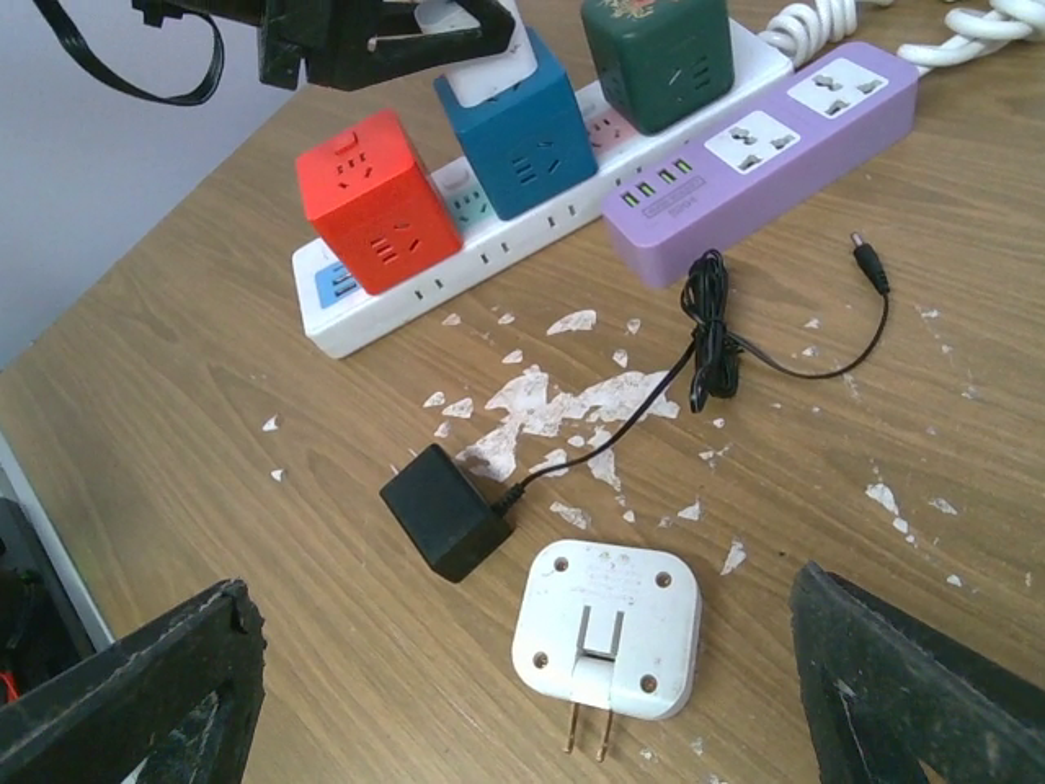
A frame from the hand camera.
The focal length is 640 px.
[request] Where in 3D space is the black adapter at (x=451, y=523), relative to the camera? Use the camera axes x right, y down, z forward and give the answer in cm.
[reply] -3.0, 5.3, 26.3
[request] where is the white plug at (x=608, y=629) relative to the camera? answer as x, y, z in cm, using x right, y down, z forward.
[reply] 3.0, 8.5, 23.0
